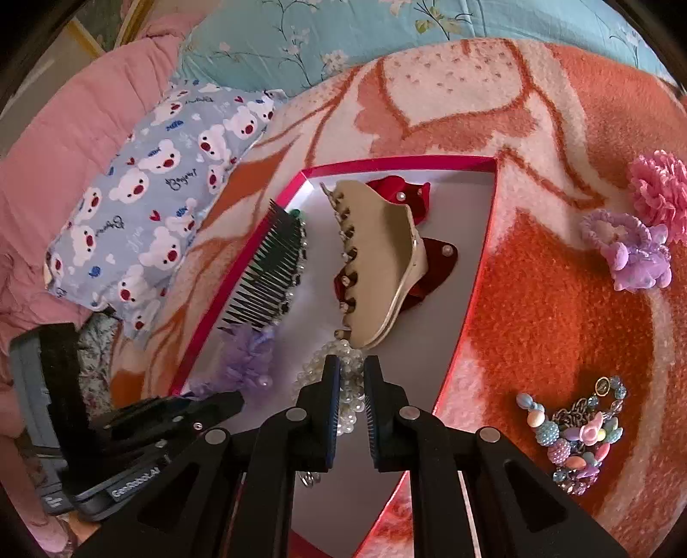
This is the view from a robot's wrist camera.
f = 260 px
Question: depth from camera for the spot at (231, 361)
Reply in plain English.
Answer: Around 17.1 cm.

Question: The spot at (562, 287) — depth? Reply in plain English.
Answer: Looks like 12.9 cm.

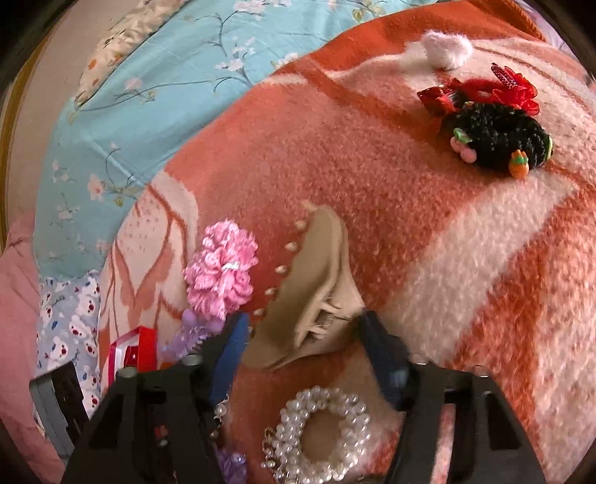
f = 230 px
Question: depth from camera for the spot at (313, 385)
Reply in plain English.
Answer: Around 11.7 cm.

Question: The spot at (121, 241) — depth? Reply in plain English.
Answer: Looks like 38.3 cm.

